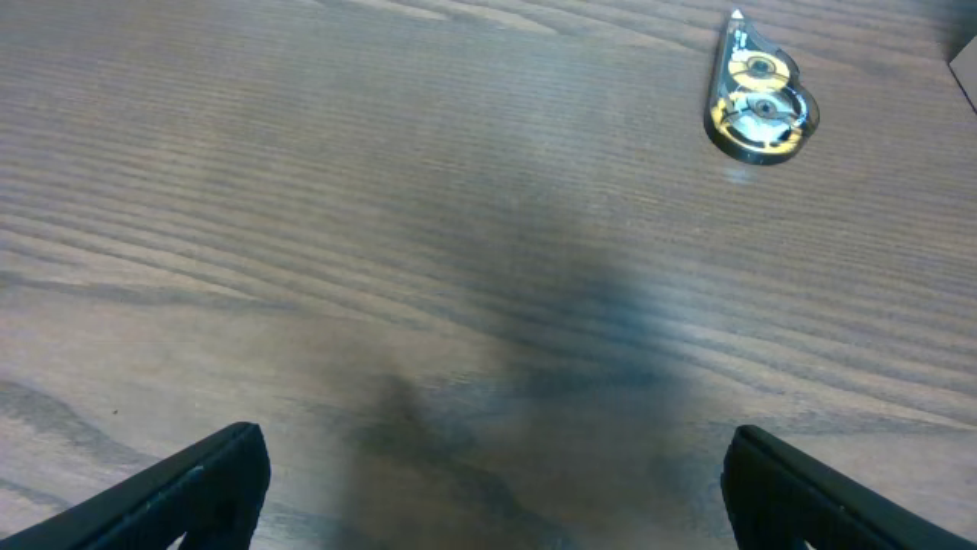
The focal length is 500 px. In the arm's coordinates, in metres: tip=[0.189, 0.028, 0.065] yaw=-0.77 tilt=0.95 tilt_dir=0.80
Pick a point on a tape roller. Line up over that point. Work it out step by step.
Tape roller: pixel (760, 109)
Where the gripper would land: (487, 489)
Offset right in the picture ≈ 0.123 m
Offset up in the picture ≈ 0.159 m
Picture right, in the arm's axes = (cos(yaw), sin(yaw)) = (cos(-0.77), sin(-0.77)) = (0.718, -0.696)
Picture up, in the arm's axes = (-sin(yaw), cos(yaw)) = (0.696, 0.718)
Move = offset right × picture right + offset up × picture up = 0.123 × (0.718, -0.696) + 0.159 × (0.696, 0.718) = (0.199, 0.029) m
Goal = tip + move = (0.189, 0.028) + (0.199, 0.029) = (0.388, 0.057) m
Distance to move = √(0.199² + 0.029²) = 0.201 m
Lined up already (within 0.02 m)? 0.201 ≥ 0.02, so no
